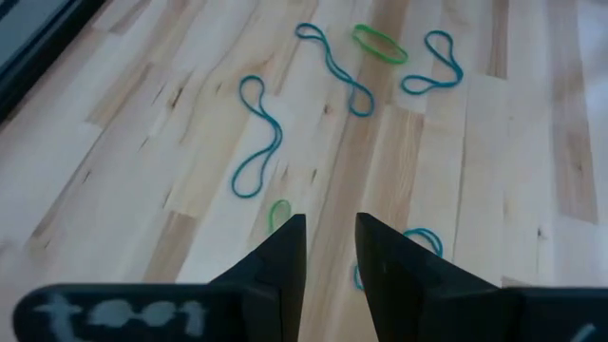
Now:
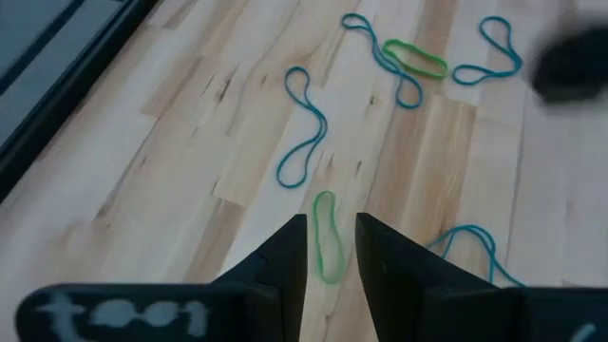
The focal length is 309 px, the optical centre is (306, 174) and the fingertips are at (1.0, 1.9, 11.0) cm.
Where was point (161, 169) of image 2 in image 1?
[107, 182]
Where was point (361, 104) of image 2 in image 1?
[315, 113]
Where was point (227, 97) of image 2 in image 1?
[180, 105]
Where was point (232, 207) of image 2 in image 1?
[185, 220]
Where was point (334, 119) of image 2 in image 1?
[289, 127]
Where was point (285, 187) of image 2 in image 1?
[240, 197]
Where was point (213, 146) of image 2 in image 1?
[164, 157]
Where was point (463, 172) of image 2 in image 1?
[412, 178]
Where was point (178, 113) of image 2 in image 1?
[126, 122]
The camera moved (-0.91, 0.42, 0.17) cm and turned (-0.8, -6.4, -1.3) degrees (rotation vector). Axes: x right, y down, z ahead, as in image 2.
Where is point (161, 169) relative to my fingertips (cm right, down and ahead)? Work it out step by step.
In image 1: (107, 182)
Lens distortion: small
Without the rotation = (107, 182) rotated by (0.8, 6.4, 1.3) degrees = (153, 173)
Shift in x = 153 - 161 = -8 px, too small to triangulate
Estimated depth ≈ 29.7 cm
Right of the camera ≈ -14.1 cm
Down from the camera ≈ -0.5 cm
Offset = (right, down, depth) - fingertips = (-14.1, -0.5, 29.7) - (1.0, 1.9, 11.0) = (-15.1, -2.4, 18.7) cm
If I closed now, would that point be between the fingertips? no
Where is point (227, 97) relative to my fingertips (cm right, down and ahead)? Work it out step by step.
In image 1: (180, 105)
Lens distortion: small
Without the rotation = (180, 105) rotated by (0.8, 6.4, 1.3) degrees = (220, 101)
Shift in x = 220 - 227 = -7 px, too small to triangulate
Estimated depth ≈ 32.7 cm
Right of the camera = (x - centre x) * depth / focal length = (227 - 306) * 32.7 / 309 = -8.4 cm
Down from the camera = (y - centre y) * depth / focal length = (97 - 174) * 32.7 / 309 = -8.1 cm
Offset = (right, down, depth) - fingertips = (-8.4, -8.1, 32.7) - (1.0, 1.9, 11.0) = (-9.4, -10.0, 21.7) cm
If I closed now, would that point be between the fingertips? no
